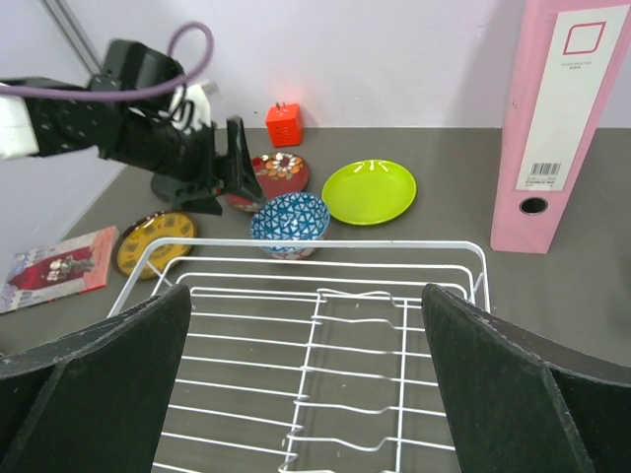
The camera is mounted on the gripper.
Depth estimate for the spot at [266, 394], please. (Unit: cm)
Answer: Maybe 45.3 cm.
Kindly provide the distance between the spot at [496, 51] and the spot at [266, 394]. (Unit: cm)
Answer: The distance is about 60.4 cm.
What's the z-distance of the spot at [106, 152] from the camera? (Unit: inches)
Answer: It's about 14.5 in away.
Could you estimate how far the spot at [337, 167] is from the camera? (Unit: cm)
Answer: I'd say 70.4 cm.
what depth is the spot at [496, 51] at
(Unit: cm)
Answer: It's roughly 59.8 cm from the lens.
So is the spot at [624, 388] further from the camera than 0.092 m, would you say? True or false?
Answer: False
